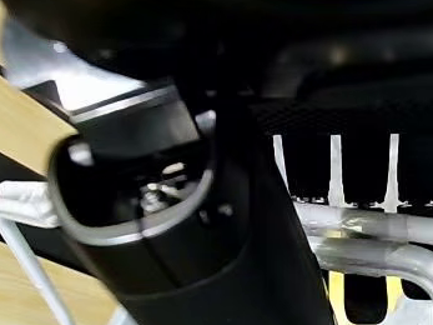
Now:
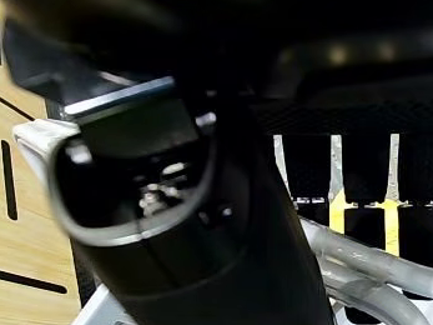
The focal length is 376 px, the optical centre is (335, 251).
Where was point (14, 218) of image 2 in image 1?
hidden
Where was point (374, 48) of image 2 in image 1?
on the gripper
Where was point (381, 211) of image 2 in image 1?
moved
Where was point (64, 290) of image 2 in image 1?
hidden
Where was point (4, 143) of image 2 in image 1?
hidden
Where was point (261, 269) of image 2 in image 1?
on the gripper
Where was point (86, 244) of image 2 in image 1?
on the gripper
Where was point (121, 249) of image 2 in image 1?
on the gripper
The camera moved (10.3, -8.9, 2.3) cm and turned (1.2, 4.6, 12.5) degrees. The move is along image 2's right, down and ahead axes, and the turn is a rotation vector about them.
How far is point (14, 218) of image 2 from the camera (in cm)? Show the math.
Match in image 1: hidden, so can't triangulate
Depth ≈ 72.9 cm
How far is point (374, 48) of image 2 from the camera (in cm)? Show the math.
Match in image 1: it moves with the camera, so can't triangulate
Depth ≈ 4.7 cm
